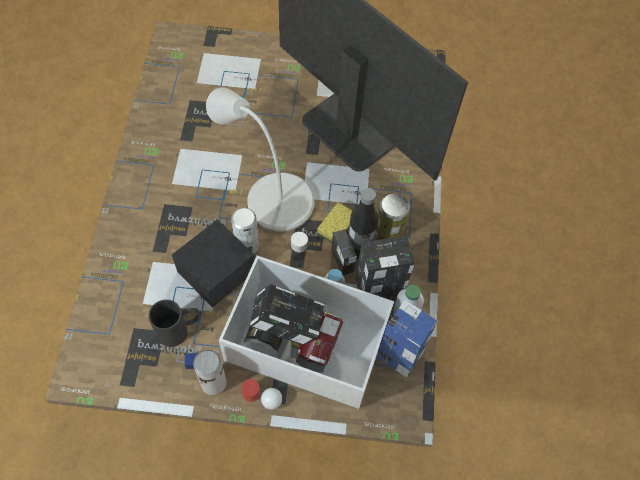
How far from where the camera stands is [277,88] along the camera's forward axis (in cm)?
188.5

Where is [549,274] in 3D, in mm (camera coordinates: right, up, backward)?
(780, -117, -2469)

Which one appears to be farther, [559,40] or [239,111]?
[559,40]

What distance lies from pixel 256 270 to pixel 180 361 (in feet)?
0.82

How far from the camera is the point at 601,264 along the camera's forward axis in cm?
249.4

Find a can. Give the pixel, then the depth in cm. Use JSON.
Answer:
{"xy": [210, 372], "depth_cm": 137.9}

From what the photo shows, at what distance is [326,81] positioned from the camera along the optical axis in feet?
5.82

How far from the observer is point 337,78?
172.5 centimetres

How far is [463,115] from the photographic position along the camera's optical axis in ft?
9.13

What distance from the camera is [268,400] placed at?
1452 mm

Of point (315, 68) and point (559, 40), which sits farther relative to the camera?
point (559, 40)

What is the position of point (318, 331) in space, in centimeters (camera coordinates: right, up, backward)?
(-0.3, -17.8, -141.1)

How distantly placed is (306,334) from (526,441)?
43.48 inches

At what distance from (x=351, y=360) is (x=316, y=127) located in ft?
2.00

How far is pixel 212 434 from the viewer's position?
7.143ft

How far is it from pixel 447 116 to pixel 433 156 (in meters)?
0.15

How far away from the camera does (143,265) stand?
163.0 centimetres
